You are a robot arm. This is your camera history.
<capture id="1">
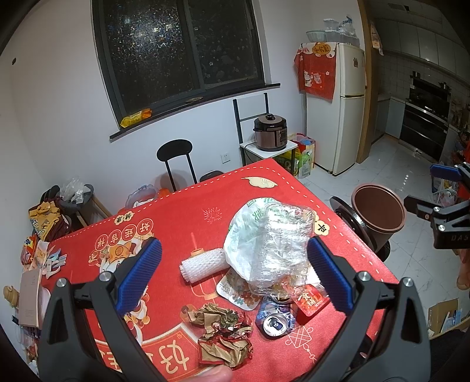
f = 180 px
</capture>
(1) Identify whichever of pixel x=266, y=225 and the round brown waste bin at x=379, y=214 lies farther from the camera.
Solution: the round brown waste bin at x=379, y=214
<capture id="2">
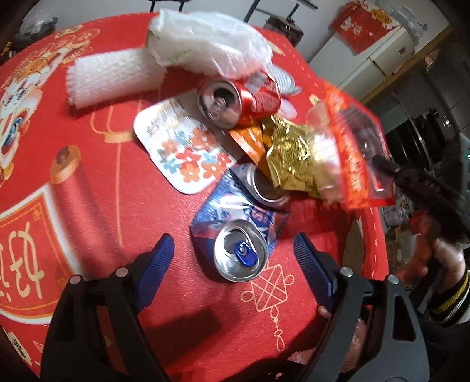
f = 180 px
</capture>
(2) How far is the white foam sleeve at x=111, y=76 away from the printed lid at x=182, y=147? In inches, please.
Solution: 5 inches
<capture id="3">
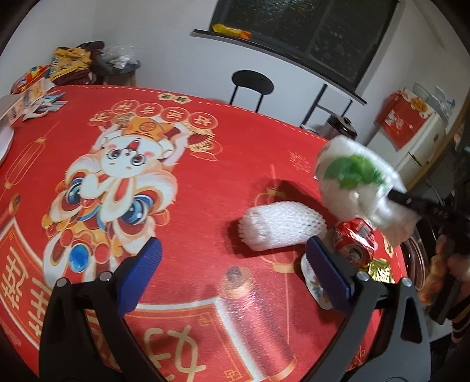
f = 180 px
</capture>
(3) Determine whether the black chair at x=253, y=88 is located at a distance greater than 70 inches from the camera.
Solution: no
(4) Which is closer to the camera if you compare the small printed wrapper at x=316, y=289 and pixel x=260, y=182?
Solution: the small printed wrapper at x=316, y=289
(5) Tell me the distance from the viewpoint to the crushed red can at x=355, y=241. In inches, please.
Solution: 9 inches
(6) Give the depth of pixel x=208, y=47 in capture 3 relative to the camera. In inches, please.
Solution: 35 inches
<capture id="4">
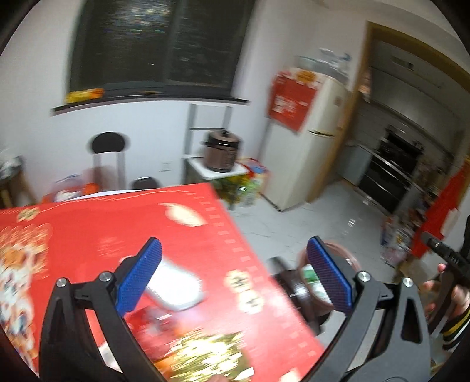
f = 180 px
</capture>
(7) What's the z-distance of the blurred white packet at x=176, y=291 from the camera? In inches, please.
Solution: 11 inches
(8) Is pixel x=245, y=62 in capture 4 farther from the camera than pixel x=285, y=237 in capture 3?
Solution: yes
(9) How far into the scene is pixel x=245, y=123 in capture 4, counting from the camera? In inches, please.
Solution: 66 inches
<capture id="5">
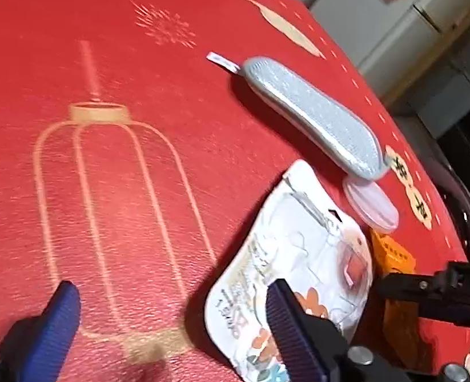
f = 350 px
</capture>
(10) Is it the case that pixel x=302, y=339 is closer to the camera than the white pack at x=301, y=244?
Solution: yes
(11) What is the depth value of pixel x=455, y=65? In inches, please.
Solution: 94 inches
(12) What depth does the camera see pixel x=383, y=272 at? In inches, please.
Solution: 10 inches
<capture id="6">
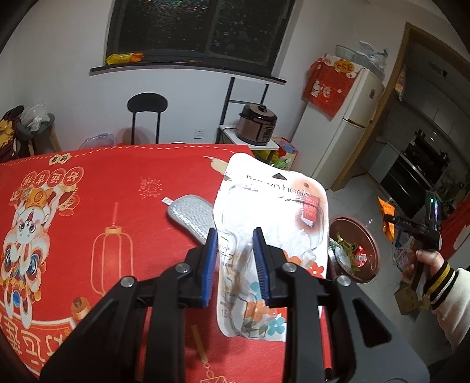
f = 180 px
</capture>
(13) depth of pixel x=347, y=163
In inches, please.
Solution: 67 inches
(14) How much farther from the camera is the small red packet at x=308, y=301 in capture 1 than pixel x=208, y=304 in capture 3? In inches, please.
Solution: 4 inches
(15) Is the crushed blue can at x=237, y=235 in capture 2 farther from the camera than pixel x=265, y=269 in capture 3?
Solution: no
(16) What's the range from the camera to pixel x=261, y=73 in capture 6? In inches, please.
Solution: 51 inches
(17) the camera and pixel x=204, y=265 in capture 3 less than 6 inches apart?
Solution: no
